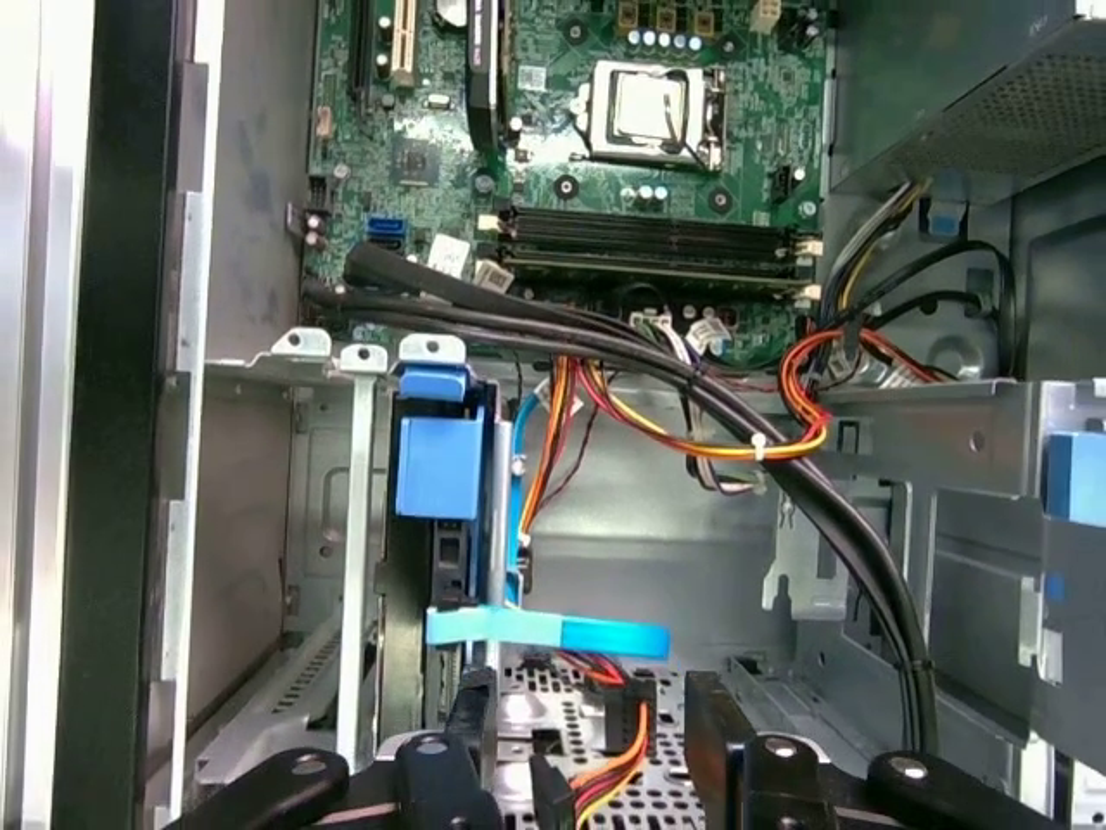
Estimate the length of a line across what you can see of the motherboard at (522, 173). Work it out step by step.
Physical size ≈ 24.3 cm
Edge pixels: (310, 165), (820, 185)
Apparent size = √((820 − 310)² + (185 − 165)²) = 510 px
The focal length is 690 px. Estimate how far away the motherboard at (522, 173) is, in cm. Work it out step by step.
Distance = focal length × physical size ÷ apparent size = 690 × 24.3 ÷ 510 = 32.9 cm
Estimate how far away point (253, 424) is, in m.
0.273
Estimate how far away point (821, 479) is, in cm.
24.2
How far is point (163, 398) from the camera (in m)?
0.163
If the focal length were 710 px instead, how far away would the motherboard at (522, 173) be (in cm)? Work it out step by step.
Distance = focal length × physical size ÷ apparent size = 710 × 24.3 ÷ 510 = 33.8 cm
